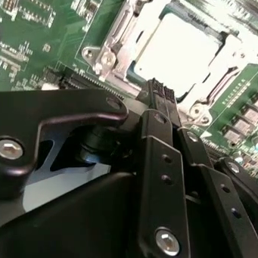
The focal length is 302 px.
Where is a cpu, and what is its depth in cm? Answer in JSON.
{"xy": [184, 43], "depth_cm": 18.2}
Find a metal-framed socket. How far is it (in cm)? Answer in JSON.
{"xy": [109, 47], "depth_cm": 18.9}
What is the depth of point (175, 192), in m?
0.087
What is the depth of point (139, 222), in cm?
7.1
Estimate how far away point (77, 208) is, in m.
0.074
